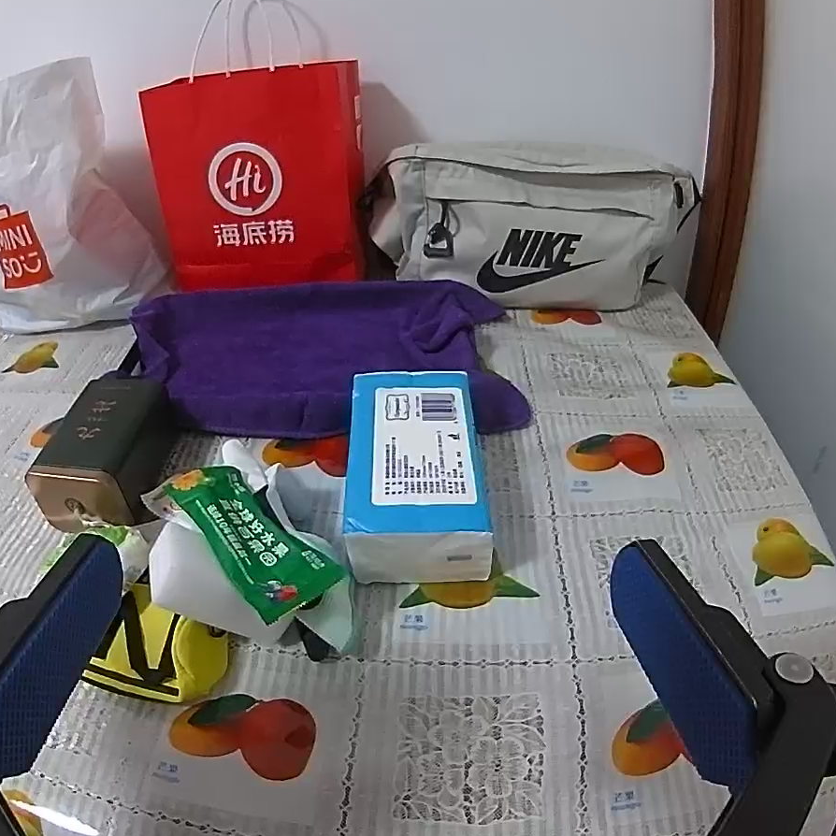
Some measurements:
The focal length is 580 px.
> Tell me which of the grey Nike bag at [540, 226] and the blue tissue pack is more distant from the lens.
grey Nike bag
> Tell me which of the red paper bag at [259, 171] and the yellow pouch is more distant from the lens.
red paper bag
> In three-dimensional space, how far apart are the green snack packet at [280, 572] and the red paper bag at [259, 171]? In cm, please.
44.5
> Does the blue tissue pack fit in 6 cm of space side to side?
No
